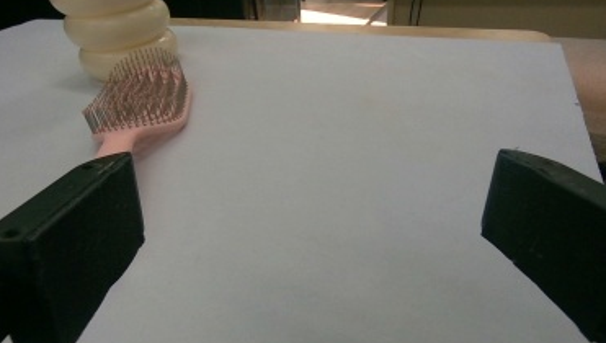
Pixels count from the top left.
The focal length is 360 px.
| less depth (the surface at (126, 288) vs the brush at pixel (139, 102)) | The surface at (126, 288) |
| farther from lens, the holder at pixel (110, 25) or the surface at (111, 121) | The holder at pixel (110, 25) |
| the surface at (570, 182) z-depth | 8 cm |
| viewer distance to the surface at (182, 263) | 17 cm |
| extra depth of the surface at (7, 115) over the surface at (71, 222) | 26 cm |
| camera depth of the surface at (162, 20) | 35 cm |
